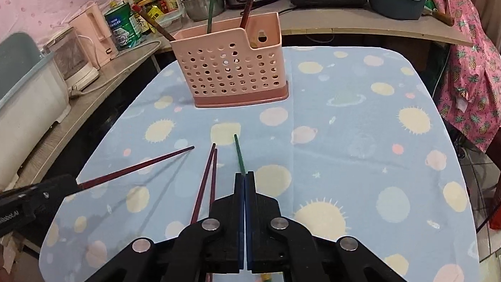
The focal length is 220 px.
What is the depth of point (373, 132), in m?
0.293
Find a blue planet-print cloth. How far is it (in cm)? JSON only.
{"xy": [351, 136], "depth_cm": 29.9}
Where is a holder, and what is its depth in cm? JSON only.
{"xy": [233, 64], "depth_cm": 35.8}
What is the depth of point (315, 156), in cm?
29.0
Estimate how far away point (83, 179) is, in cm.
35.2
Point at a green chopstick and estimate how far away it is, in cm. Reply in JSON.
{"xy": [239, 154], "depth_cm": 32.2}
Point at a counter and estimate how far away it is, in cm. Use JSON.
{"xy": [351, 25], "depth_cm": 52.9}
